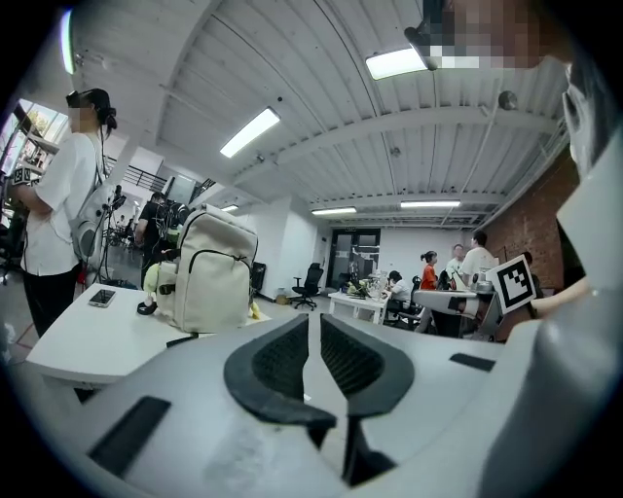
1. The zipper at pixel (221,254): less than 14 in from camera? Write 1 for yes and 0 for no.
0
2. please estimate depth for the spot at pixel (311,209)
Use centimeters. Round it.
Close to 443 cm.
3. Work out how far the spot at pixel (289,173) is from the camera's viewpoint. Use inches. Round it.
About 118 in.
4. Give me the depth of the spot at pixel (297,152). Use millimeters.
2116 mm, roughly.
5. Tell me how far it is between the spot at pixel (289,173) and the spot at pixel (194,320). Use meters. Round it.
It's about 3.19 m.
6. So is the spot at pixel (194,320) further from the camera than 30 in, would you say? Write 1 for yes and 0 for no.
0
